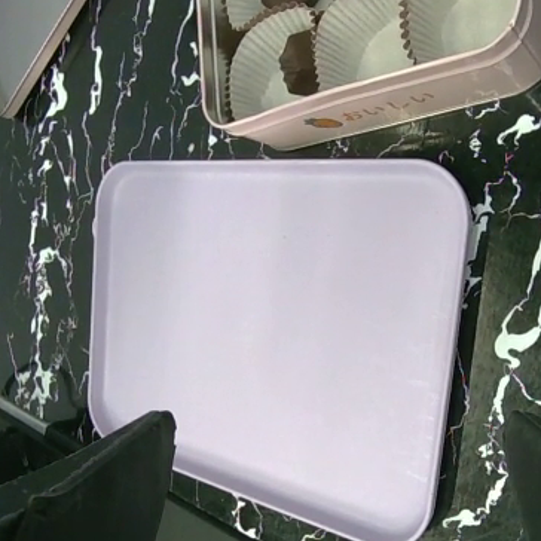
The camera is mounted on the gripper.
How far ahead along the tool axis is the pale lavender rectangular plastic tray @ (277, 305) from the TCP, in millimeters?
Roughly 185 mm ahead of the tips.
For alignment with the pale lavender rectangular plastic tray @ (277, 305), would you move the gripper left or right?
Left, judging by the image.
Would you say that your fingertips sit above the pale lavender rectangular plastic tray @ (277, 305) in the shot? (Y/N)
N.
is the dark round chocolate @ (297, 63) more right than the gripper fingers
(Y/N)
N
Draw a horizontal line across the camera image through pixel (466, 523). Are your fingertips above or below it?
In the camera image, the fingertips are above pixel (466, 523).
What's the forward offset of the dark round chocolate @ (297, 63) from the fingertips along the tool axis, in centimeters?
26.1 cm in the pointing direction.
